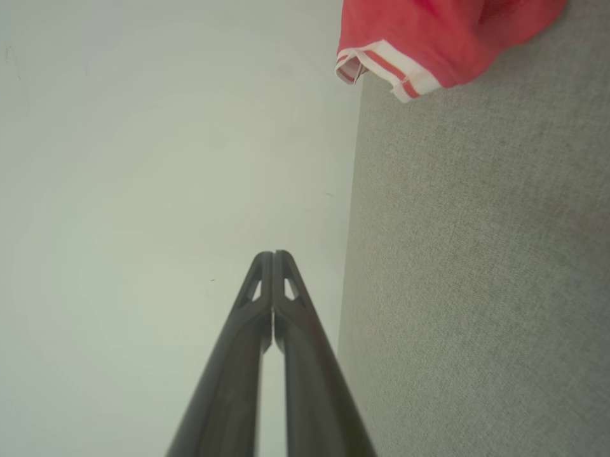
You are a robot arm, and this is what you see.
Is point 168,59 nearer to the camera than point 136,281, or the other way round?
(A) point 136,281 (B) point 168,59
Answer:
B
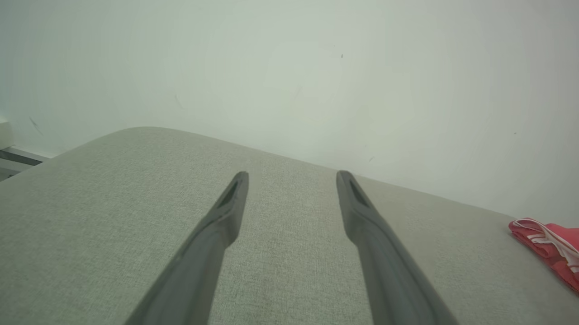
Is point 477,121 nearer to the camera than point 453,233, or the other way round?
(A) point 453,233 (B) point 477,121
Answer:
A
